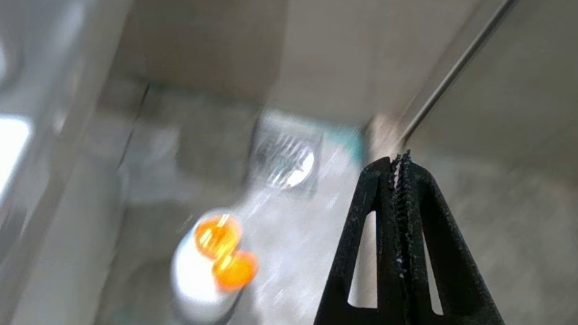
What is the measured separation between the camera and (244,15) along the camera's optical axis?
60.2 centimetres

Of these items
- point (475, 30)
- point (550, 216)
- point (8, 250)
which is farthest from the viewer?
point (550, 216)

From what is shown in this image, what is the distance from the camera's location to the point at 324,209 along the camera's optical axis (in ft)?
2.292

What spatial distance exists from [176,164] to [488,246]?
491 millimetres

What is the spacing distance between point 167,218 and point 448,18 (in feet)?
1.484

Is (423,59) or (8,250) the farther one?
(423,59)

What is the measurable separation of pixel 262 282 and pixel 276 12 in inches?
13.92

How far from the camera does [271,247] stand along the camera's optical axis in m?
0.652

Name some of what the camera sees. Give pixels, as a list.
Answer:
- cleaner (210, 270)

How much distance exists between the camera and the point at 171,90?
72.1 centimetres

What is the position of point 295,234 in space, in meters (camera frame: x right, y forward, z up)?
(0.010, 0.668, -0.106)

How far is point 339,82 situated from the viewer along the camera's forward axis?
0.666 meters

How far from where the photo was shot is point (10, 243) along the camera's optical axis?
187 millimetres

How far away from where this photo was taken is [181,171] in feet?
2.233

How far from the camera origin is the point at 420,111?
0.673m

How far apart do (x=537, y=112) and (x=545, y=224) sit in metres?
0.207

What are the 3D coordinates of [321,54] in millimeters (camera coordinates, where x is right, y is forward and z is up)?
(47, 633, 147)
